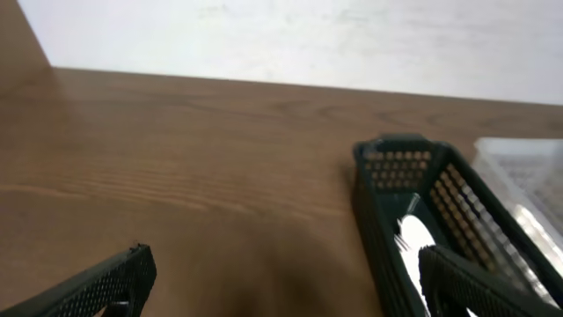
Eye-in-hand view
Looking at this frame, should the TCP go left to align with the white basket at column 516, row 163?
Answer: no
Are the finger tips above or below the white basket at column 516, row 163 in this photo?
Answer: below
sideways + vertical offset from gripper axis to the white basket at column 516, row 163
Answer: right 11.8 in and down 3.6 in
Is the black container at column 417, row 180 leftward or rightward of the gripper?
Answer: right
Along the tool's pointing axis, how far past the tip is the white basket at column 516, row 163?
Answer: 10.0 in
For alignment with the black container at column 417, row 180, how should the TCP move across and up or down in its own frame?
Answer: right 7.0 in and down 4.7 in
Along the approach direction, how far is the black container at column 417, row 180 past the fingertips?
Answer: 10.1 in
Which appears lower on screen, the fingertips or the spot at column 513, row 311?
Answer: the spot at column 513, row 311
